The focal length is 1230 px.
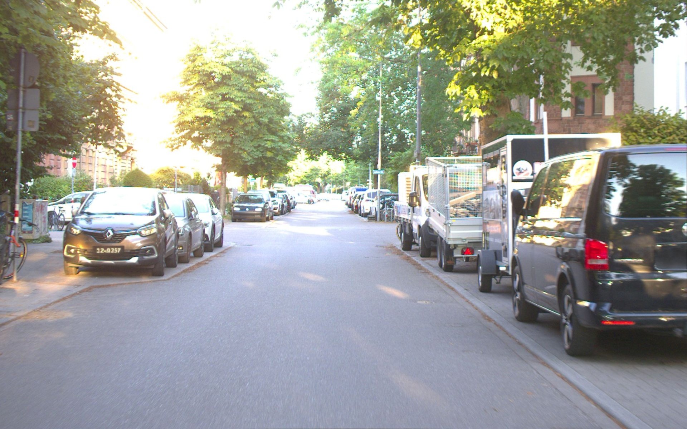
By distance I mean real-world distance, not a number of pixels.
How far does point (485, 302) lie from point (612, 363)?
5.94 metres

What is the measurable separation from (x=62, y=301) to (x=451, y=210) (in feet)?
28.2

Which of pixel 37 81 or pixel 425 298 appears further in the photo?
pixel 37 81

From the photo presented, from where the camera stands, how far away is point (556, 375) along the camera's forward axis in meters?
10.6

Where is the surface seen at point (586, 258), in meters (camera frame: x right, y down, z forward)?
(2.18, 0.43, 10.87)

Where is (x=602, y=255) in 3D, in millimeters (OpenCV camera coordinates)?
(2278, 391, 10711)

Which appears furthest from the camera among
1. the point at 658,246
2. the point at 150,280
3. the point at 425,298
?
the point at 150,280

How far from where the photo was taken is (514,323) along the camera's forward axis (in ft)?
47.4

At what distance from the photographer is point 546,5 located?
30232 millimetres

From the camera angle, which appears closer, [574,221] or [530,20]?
[574,221]

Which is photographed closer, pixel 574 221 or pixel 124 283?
pixel 574 221

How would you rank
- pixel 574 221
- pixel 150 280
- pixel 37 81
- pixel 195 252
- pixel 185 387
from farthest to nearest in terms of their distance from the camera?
pixel 195 252, pixel 150 280, pixel 37 81, pixel 574 221, pixel 185 387

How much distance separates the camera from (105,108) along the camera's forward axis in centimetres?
2853

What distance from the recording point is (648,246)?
10640 mm

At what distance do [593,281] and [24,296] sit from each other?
32.2 feet

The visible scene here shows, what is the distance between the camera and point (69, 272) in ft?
73.2

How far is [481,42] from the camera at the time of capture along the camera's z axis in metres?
29.1

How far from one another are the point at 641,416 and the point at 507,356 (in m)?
3.08

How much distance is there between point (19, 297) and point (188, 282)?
3.57 metres

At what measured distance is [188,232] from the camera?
84.0ft

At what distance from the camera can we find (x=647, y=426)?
8.33 m

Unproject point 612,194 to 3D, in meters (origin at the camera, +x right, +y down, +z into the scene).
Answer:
(2.37, -0.14, 10.70)

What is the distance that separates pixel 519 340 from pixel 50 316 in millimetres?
6010
